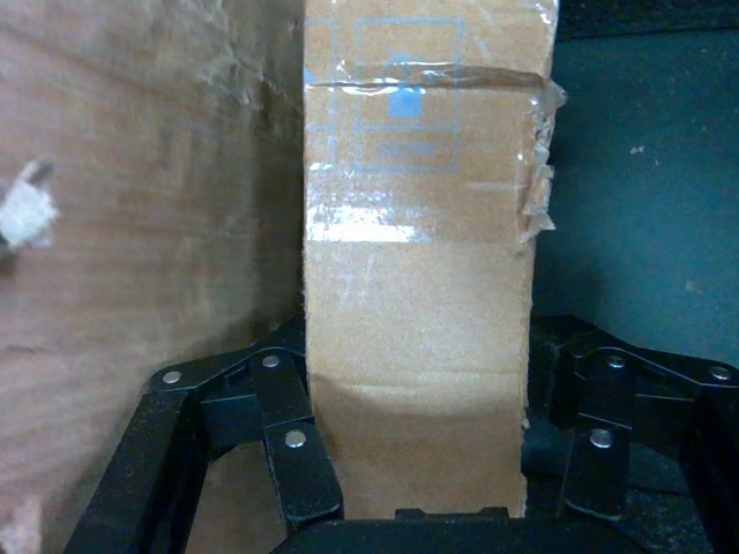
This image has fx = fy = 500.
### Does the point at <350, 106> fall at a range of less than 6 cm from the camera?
No.

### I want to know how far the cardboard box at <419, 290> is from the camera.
11.4 cm.

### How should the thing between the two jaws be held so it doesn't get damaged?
Gently, without crushing its sides

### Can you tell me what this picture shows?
A black robotic gripper has its jaws around a brown cardboard box with clear tape and blue printing, with a brown surface on the left and a dark teal one on the right.

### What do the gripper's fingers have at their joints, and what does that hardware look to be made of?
They have round pins or screws at the joints that look like silvery metal.

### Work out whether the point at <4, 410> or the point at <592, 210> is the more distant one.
The point at <592, 210>.

